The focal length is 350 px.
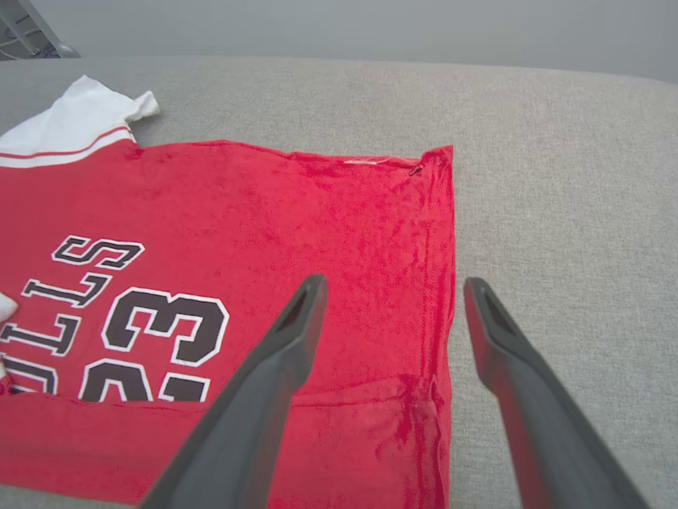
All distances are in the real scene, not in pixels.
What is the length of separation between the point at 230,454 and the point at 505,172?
277 millimetres

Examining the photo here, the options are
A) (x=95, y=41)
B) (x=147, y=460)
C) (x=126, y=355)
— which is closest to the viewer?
(x=147, y=460)

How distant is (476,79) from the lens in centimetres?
34.6

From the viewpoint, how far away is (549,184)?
25.7 cm

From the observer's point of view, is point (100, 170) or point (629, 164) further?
point (100, 170)

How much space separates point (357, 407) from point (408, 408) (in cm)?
2.9

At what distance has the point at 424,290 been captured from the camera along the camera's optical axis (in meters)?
0.22

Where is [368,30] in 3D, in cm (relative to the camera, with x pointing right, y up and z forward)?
(4.7, 36.2, 55.2)

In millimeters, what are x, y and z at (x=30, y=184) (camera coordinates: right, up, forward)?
(-266, 61, 321)

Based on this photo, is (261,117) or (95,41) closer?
(261,117)

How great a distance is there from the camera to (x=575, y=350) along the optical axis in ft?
0.64

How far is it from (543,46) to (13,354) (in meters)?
0.71

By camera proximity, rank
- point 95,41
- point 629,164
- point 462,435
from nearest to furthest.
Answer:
1. point 462,435
2. point 629,164
3. point 95,41

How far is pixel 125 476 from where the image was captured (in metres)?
0.21

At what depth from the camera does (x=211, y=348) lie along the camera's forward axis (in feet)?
0.74

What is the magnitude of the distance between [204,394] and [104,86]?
35.3 centimetres

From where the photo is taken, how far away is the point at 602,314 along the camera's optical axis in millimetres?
203

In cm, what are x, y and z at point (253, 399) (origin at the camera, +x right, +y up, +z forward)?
(-1.6, -2.8, 6.9)

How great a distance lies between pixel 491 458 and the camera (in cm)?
18.0

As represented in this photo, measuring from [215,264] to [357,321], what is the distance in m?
0.11

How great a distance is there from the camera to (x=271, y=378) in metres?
0.07

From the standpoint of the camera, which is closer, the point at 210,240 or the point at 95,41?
the point at 210,240

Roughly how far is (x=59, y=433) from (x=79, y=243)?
13.2 cm
